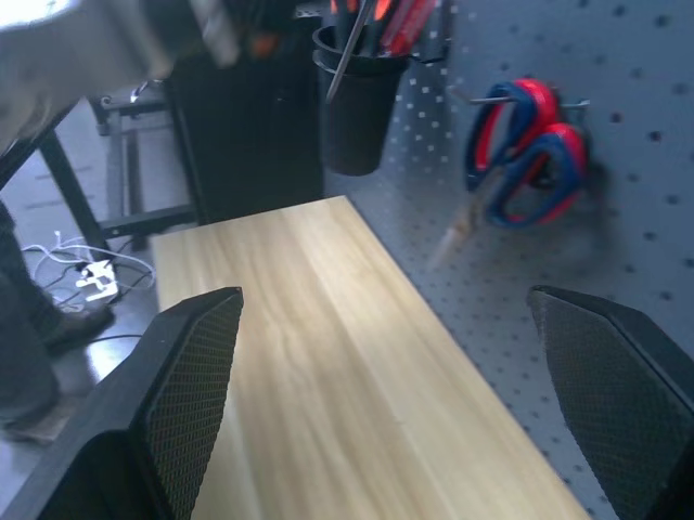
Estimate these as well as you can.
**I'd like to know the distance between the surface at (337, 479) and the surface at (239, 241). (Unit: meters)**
0.332m

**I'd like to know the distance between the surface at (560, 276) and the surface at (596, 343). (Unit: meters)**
0.249m

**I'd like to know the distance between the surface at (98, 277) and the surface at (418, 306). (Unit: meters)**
1.313m

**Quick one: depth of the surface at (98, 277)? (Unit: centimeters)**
142.0cm

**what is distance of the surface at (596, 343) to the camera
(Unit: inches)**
3.0in

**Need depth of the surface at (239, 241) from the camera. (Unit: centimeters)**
56.5cm

